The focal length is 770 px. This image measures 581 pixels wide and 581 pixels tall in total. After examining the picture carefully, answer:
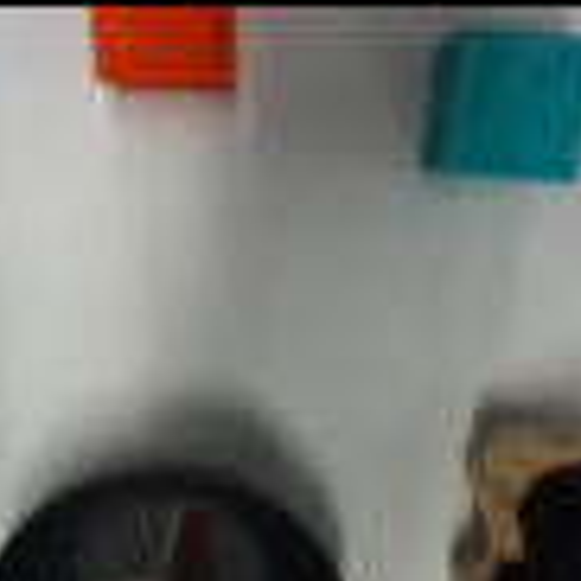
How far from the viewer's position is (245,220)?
376 mm

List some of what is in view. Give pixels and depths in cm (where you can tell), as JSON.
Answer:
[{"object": "round shallow bowl", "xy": [181, 571]}, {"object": "teal cube", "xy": [513, 105], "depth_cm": 32.3}, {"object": "small solid red-orange cube", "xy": [169, 47], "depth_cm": 31.9}]

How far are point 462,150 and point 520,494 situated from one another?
15.3cm

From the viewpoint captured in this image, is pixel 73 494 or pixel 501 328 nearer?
pixel 73 494

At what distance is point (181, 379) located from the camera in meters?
0.38

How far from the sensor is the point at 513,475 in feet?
1.12

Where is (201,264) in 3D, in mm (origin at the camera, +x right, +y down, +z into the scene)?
(-43, -11, 377)

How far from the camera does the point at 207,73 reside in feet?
1.05

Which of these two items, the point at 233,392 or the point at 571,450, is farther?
the point at 233,392

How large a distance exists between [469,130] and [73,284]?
0.19 meters

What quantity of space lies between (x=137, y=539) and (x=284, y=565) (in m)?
0.08

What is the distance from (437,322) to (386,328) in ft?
0.08

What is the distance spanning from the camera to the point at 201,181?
373 mm

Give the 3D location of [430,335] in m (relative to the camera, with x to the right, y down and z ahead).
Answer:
(0.070, 0.023, 0.384)

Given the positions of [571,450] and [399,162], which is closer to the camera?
[571,450]

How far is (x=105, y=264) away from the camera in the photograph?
0.38 m

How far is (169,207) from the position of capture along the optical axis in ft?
1.23

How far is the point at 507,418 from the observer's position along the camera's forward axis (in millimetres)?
390
